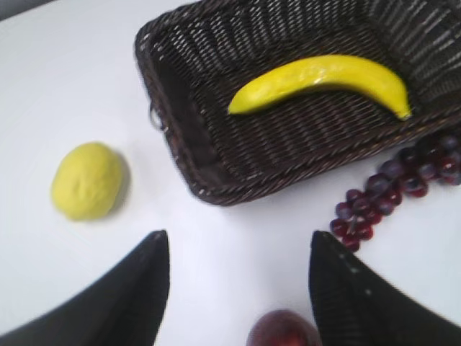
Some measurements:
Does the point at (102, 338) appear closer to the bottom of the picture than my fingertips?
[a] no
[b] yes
b
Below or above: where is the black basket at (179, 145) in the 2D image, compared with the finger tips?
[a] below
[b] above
b
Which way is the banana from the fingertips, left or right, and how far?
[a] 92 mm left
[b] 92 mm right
b
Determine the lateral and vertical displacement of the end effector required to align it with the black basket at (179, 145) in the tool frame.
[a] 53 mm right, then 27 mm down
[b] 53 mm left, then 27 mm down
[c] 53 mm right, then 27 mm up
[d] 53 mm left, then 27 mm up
b
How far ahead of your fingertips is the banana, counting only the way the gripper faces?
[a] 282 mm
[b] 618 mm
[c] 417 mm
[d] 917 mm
a
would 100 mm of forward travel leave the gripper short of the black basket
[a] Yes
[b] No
a
